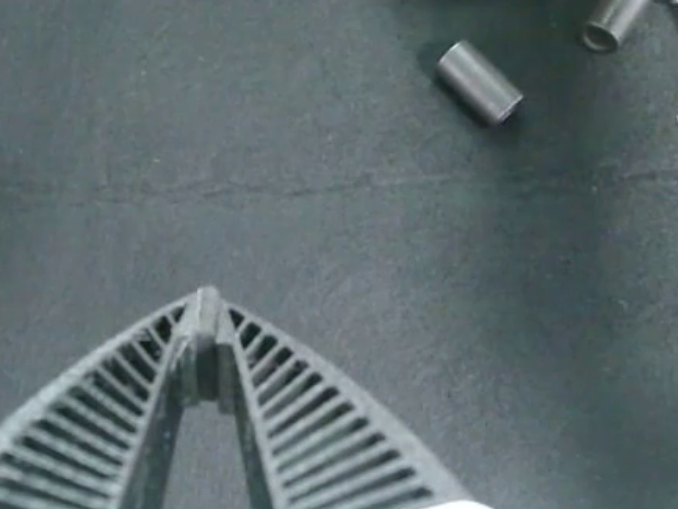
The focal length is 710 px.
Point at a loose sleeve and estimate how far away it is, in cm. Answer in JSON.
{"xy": [479, 83], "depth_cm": 27.5}
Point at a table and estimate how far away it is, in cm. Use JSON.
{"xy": [8, 88], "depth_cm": 30.9}
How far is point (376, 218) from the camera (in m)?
0.28
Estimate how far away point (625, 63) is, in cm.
28.7
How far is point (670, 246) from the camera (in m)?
0.27
